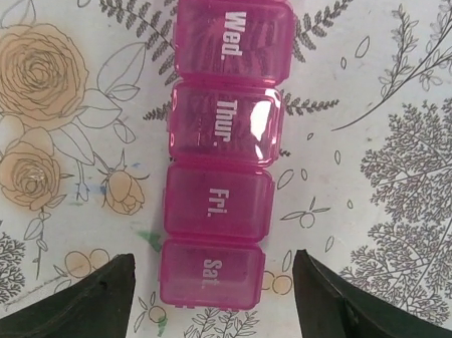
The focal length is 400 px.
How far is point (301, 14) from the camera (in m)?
0.15
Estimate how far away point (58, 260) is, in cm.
17.3
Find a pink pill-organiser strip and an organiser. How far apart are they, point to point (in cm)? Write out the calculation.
Pink pill-organiser strip: pixel (235, 21), depth ≈ 13.0 cm
Organiser: pixel (222, 124), depth ≈ 13.8 cm
Offset across the image ≈ 3.3 cm
Depth offset = 13.8 - 13.0 = 0.8 cm
Straight-line distance = √(offset across the image² + depth offset²) = √(3.3² + 0.8²) = 3.4 cm
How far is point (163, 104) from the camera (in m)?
0.16
